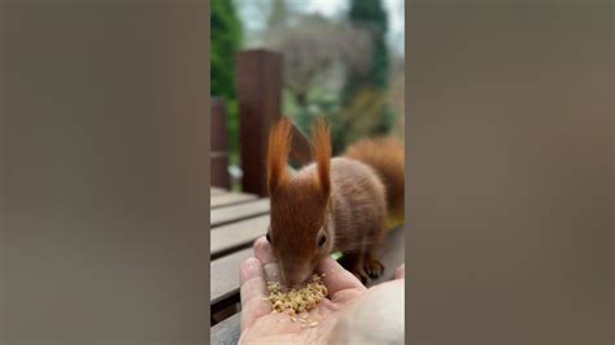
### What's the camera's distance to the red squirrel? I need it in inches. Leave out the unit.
26.8

